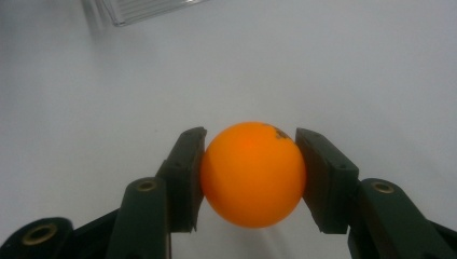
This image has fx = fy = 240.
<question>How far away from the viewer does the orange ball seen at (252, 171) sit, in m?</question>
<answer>0.074 m</answer>
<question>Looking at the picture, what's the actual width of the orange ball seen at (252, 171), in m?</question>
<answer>0.036 m</answer>
